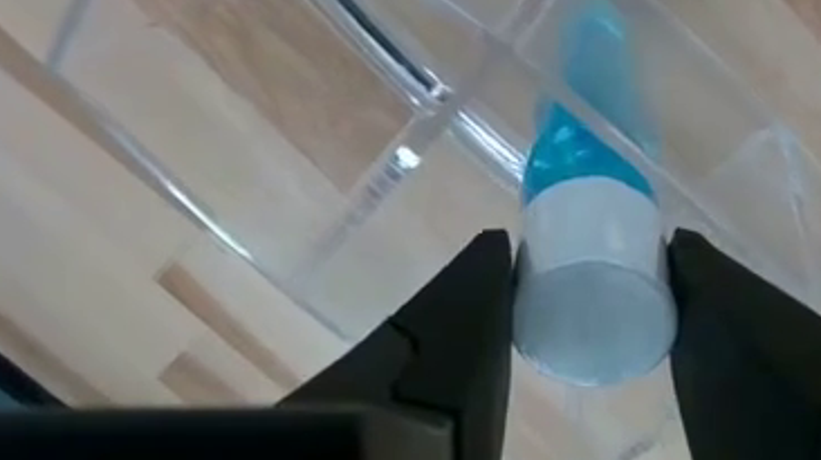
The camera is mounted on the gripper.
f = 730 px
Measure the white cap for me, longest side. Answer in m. Approximately 0.028 meters.
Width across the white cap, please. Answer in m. Maybe 0.019 meters.
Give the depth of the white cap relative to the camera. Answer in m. It's 0.091 meters away.
